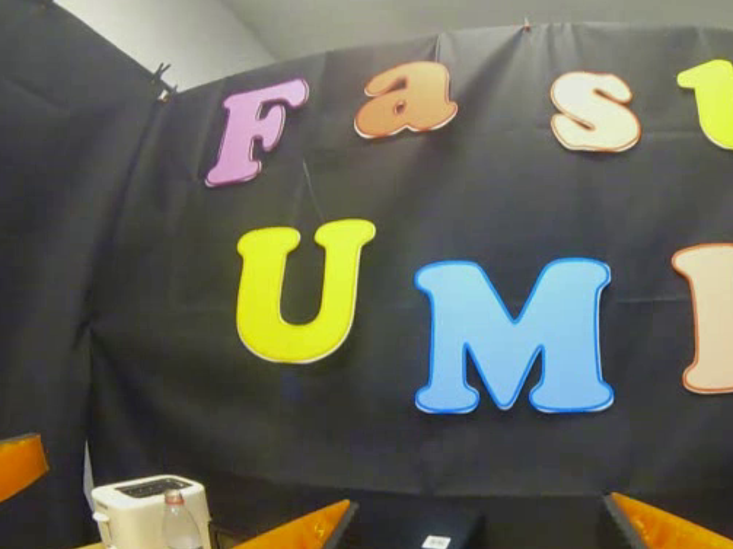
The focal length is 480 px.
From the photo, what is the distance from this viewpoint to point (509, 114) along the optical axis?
34.77 inches

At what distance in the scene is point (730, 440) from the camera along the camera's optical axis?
546 millimetres

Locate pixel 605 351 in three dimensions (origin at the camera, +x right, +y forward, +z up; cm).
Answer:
(38.8, 68.5, -14.2)

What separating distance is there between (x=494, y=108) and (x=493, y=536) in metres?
0.946

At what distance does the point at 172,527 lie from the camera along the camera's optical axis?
22.15 inches

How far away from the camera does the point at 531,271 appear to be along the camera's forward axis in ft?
2.525

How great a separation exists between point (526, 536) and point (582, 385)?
322 millimetres

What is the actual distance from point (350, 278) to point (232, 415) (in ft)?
1.404

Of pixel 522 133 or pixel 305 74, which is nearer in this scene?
pixel 522 133

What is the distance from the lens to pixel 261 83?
1.234m

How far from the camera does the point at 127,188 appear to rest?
1.287 meters

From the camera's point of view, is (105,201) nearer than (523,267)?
No

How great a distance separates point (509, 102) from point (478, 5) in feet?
4.802

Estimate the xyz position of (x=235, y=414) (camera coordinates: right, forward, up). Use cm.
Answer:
(-29.7, 95.2, -33.1)

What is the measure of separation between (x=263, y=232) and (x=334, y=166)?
8.91 inches

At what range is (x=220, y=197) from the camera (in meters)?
1.132

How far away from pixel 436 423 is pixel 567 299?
13.21 inches

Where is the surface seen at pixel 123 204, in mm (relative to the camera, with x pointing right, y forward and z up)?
(-749, 1276, 247)

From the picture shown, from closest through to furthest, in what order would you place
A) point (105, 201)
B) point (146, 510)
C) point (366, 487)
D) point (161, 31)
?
point (146, 510) → point (366, 487) → point (105, 201) → point (161, 31)

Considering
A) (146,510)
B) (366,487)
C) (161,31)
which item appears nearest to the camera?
(146,510)

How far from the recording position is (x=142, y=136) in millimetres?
1334

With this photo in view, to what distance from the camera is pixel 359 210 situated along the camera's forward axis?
95.2 centimetres
